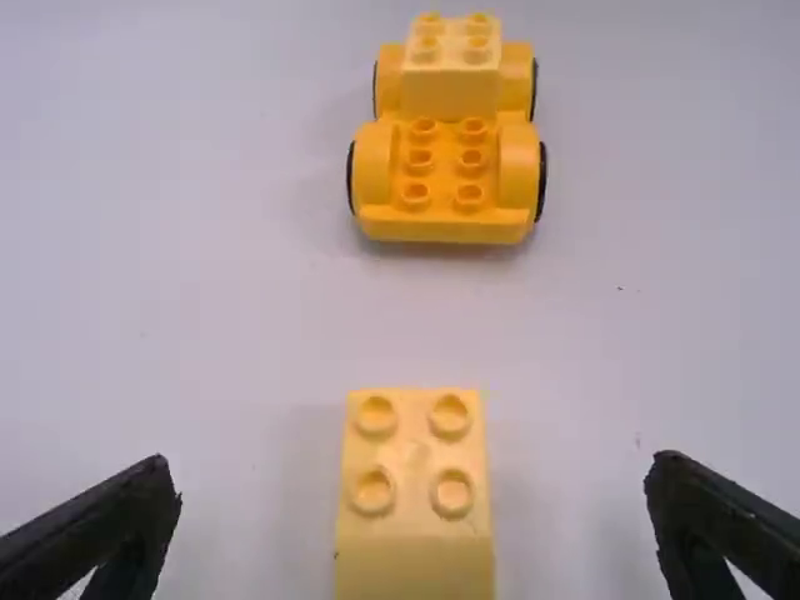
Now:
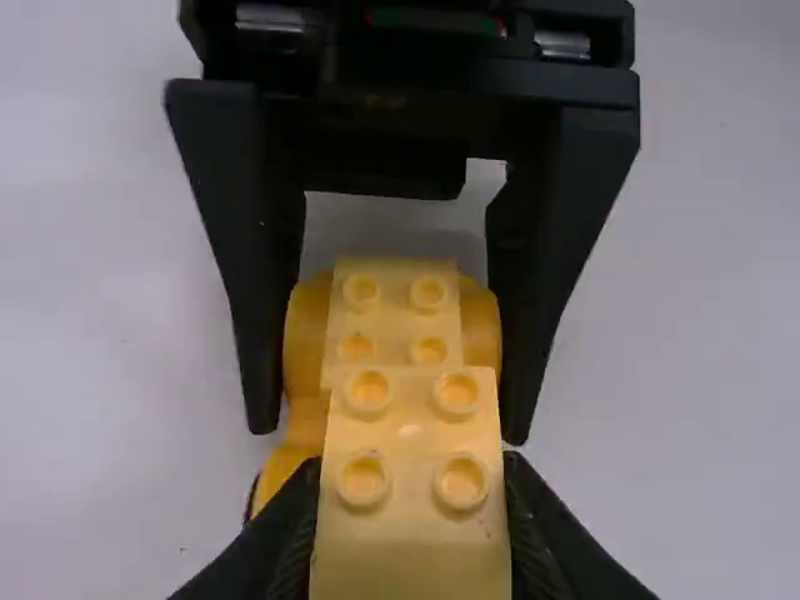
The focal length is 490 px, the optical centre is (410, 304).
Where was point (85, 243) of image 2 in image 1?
[235, 70]
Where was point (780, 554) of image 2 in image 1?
[775, 232]
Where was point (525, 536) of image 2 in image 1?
on the gripper
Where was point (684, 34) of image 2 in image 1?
out of view
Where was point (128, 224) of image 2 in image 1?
[264, 59]
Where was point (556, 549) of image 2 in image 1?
on the gripper
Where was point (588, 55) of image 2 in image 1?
out of view
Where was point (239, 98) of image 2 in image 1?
out of view
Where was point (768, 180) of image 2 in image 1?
out of view
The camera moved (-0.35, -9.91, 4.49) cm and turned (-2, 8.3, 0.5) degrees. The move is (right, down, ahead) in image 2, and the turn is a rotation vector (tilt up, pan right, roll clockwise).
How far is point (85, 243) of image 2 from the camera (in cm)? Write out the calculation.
In image 1: (235, 70)
Lens distortion: small
Corrected for the turn = (235, 70) rotated by (2, -8.3, -0.5) degrees = (143, 34)
Disparity in y = 34 - 243 = -209 px
Pixels from centre = 34 - 304 = -270 px
Depth = (focal length * move down - pixels from centre * move ahead) / disparity = (490 * (-9.91) - (-270) * 4.49) / (-209) = (-4855.9 - (-1212.3)) / (-209) = -3643.6 / (-209) = 17.4 cm
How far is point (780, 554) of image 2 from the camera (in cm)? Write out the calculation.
In image 1: (775, 232)
Lens distortion: small
Corrected for the turn = (775, 232) rotated by (2, -8.3, -0.5) degrees = (676, 219)
Disparity in y = 219 - 554 = -335 px
Pixels from centre = 219 - 304 = -85 px
Depth = (focal length * move down - pixels from centre * move ahead) / disparity = (490 * (-9.91) - (-85) * 4.49) / (-335) = (-4855.9 - (-381.65)) / (-335) = -4474.25 / (-335) = 13.4 cm
